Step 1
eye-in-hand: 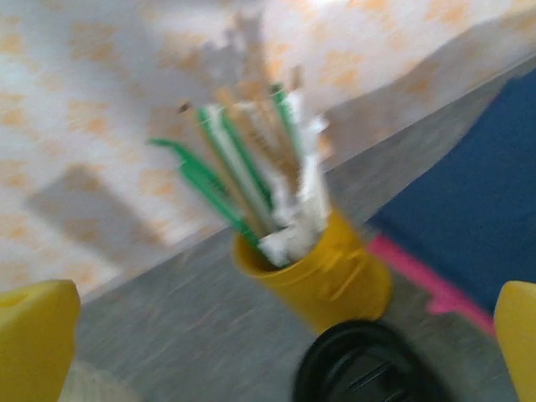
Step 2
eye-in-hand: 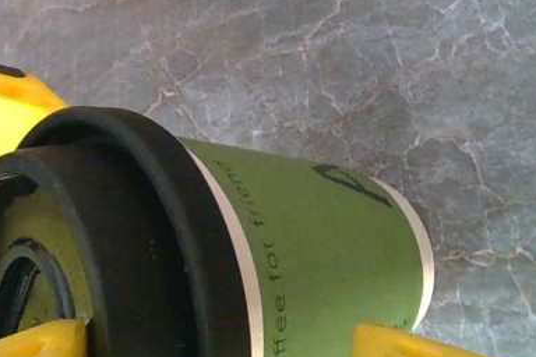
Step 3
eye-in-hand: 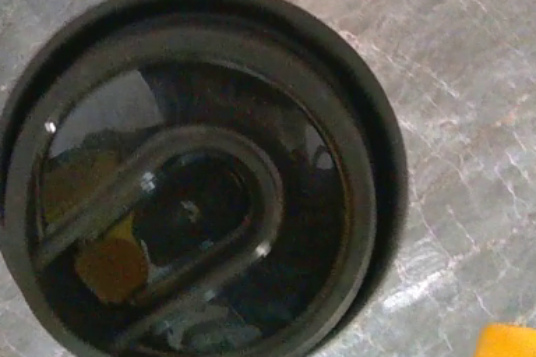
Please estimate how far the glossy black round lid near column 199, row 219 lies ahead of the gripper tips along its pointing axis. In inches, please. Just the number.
0.7
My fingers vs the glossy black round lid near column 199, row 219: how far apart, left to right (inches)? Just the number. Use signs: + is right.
-0.2
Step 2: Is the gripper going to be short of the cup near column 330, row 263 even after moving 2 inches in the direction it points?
No.
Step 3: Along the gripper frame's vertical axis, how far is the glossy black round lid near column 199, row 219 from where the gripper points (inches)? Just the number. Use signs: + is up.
0.6
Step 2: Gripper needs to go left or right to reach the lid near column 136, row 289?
left
